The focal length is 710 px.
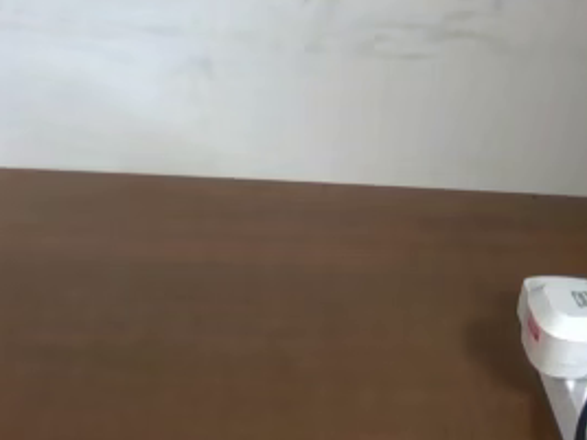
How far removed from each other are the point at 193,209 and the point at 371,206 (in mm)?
145

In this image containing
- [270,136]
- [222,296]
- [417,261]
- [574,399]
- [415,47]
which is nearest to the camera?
[574,399]

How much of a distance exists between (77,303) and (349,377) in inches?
7.06

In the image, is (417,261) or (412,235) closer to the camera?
(417,261)

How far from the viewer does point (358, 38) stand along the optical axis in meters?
0.576

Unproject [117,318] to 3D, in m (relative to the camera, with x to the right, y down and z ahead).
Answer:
(-0.107, 0.060, 0.431)

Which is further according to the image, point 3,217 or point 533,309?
point 3,217

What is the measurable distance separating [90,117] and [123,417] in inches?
13.12

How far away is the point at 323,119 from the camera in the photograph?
1.989 ft

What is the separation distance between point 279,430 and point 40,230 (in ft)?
0.897

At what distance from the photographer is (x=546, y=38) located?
0.570 metres

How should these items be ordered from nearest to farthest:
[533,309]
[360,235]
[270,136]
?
[533,309] < [360,235] < [270,136]

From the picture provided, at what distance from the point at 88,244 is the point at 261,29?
0.218 metres

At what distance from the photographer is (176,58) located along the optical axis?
0.589 m

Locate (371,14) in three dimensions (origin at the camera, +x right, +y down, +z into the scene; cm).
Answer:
(6.1, -16.1, 56.9)

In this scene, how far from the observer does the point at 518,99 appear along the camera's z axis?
23.29 inches

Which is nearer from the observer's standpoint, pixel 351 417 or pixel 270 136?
pixel 351 417

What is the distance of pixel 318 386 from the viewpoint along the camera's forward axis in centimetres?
37.9

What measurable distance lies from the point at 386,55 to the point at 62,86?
270 mm

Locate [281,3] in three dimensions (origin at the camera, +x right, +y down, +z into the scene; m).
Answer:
(-0.009, -0.169, 0.567)

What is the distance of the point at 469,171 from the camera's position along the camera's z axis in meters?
0.621

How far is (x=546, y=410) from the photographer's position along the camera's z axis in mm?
367

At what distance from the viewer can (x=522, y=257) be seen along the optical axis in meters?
0.522
